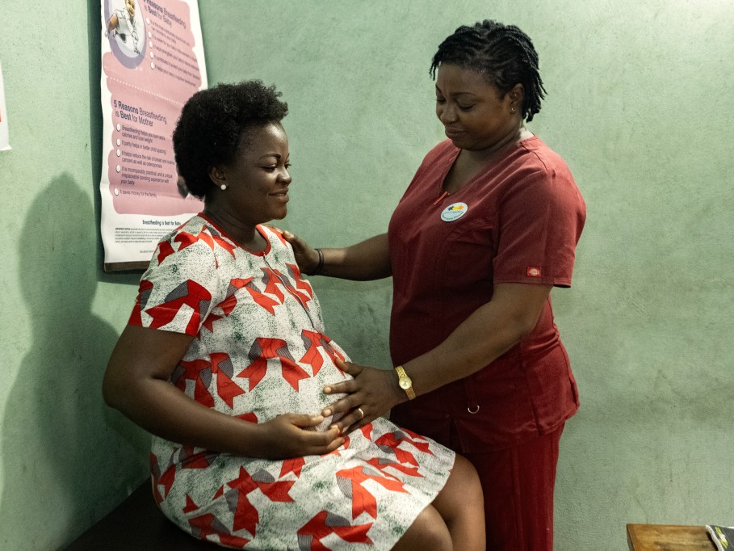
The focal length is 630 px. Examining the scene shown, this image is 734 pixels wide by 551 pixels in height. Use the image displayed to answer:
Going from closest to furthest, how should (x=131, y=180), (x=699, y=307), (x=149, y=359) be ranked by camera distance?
(x=149, y=359), (x=131, y=180), (x=699, y=307)

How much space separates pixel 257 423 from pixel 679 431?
154cm

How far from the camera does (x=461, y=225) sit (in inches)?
61.5

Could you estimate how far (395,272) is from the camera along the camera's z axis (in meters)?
1.81

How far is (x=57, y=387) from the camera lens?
4.90ft

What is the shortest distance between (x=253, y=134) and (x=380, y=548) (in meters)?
0.94

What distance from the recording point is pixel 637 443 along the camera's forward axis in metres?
2.16

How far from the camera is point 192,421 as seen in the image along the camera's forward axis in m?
1.25

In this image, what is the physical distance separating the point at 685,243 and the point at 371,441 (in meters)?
1.29

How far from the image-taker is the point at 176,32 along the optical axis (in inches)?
81.1

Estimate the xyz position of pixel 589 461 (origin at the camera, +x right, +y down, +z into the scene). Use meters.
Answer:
(0.77, 0.64, 2.20)

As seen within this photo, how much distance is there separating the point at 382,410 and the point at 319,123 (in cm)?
116

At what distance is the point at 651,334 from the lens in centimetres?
213

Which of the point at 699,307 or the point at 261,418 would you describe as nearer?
the point at 261,418

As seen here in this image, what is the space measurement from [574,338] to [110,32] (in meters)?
1.71

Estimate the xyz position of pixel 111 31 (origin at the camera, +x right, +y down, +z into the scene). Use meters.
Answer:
(-0.68, -0.65, 1.68)

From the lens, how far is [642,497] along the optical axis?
218 cm

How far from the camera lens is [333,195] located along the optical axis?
2.28 metres

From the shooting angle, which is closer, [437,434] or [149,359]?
[149,359]

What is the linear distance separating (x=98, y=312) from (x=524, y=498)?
48.3 inches

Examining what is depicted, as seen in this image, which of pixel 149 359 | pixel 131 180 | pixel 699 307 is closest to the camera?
pixel 149 359

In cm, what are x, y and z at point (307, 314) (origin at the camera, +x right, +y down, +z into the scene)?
(-14, 9, 153)

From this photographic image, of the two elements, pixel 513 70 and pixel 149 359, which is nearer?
pixel 149 359
